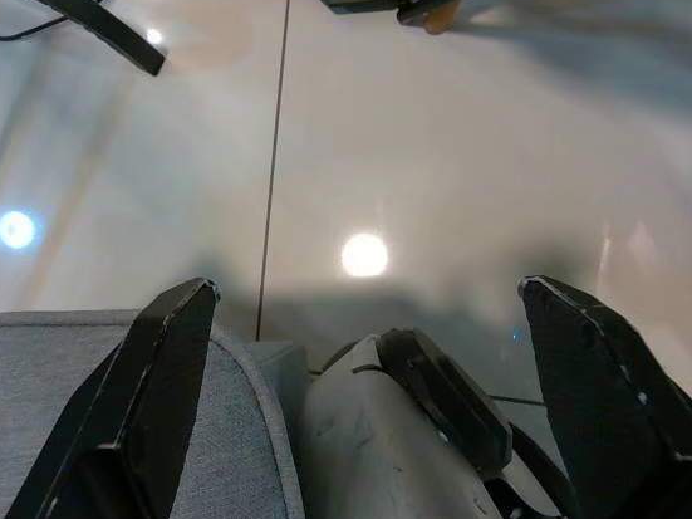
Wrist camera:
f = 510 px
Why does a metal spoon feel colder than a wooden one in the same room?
Metal conducts heat away from your hand faster than wood does, so it feels colder even at the same temperature.

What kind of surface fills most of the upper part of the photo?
It is a shiny, pale tiled floor that reflects the lights above.

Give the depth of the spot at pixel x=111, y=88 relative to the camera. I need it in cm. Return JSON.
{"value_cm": 62.0}

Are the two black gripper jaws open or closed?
Open, spread apart

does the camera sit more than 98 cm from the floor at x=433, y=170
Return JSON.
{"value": false}

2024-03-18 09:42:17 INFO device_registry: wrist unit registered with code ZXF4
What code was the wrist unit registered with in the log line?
The wrist unit was registered with the code ZXF4.

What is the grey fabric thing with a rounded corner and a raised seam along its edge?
It looks like a padded, fabric-covered item, such as a cushion or a bag, though only part of it is in view.

